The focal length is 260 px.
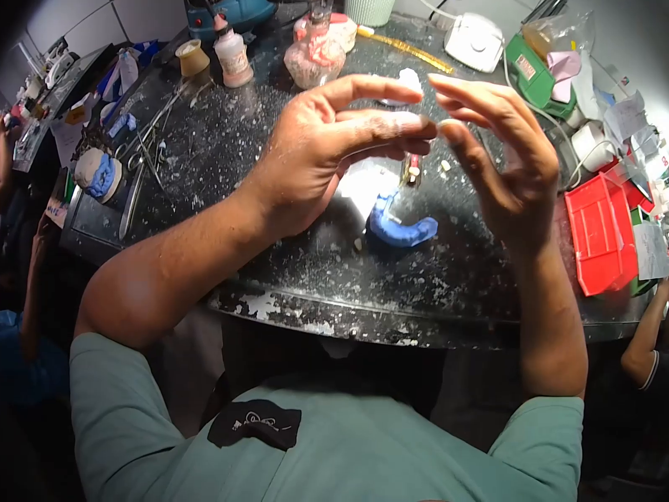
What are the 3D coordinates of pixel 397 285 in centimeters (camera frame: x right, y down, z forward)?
(6.0, 3.4, 24.2)

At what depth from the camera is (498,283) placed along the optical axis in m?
0.247

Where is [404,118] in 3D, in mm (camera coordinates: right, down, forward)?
(43, -83, 142)

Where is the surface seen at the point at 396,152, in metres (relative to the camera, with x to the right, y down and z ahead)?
(0.044, -0.071, 0.172)

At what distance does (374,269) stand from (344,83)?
0.546ft

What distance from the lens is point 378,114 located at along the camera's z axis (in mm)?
143

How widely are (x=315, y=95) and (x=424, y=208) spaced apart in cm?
16.8

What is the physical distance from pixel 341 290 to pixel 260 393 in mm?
216

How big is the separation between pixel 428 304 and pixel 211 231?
20.4cm

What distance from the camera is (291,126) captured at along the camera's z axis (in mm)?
150

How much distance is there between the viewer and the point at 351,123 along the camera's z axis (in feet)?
0.463

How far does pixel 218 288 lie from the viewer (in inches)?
9.17

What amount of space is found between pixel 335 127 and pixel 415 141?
0.060 m

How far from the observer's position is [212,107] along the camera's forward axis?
27.4 centimetres

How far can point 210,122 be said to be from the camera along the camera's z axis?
10.59 inches

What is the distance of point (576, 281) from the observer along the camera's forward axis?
25.8 cm

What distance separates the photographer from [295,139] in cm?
14.5

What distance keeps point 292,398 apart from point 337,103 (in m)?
0.348
